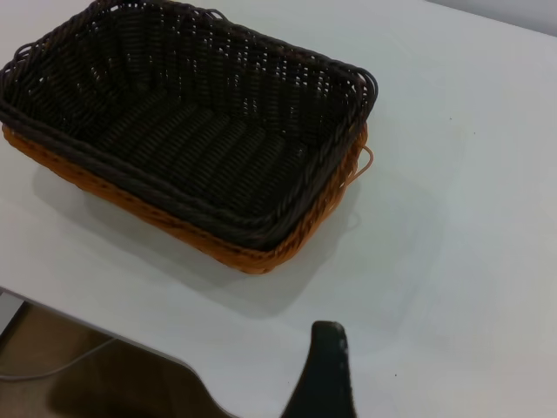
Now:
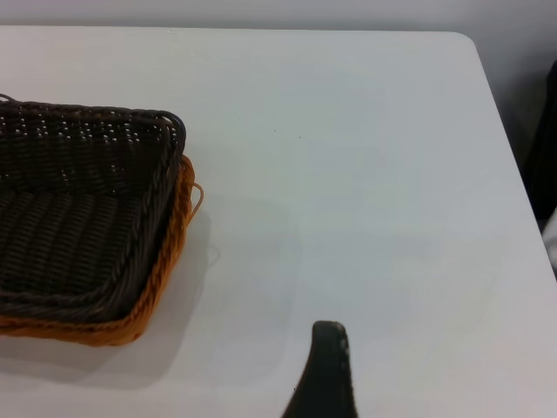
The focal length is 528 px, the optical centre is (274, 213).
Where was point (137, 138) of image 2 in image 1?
[327, 88]
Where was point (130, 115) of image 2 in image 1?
[329, 64]
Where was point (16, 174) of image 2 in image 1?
[205, 90]
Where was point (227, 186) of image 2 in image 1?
[388, 159]
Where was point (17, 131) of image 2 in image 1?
[220, 49]
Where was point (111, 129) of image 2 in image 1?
[306, 73]
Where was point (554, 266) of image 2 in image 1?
out of view
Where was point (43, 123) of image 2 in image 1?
[246, 49]
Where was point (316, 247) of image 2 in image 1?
[461, 248]
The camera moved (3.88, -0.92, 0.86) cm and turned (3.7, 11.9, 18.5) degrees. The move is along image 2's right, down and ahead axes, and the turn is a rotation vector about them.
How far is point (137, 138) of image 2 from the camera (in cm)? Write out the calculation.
In image 1: (327, 88)
Lens distortion: small
Without the rotation = (327, 88) rotated by (-3.7, -11.9, -18.5) degrees = (182, 130)
Shift in x = 182 - 137 = 45 px
Pixels from centre = 182 - 274 = -92 px
Depth = (focal length · move right - pixels from centre · move ahead) / shift = (528 · 3.88 - (-92) · 0.86) / 45 = (2048.64 - (-79.12)) / 45 = 2127.76 / 45 = 47.3 cm
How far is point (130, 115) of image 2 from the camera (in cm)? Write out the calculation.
In image 1: (329, 64)
Lens distortion: small
Without the rotation = (329, 64) rotated by (-3.7, -11.9, -18.5) degrees = (176, 107)
Shift in x = 176 - 130 = 46 px
Pixels from centre = 176 - 274 = -98 px
Depth = (focal length · move right - pixels from centre · move ahead) / shift = (528 · 3.88 - (-98) · 0.86) / 46 = (2048.64 - (-84.28)) / 46 = 2132.92 / 46 = 46.4 cm
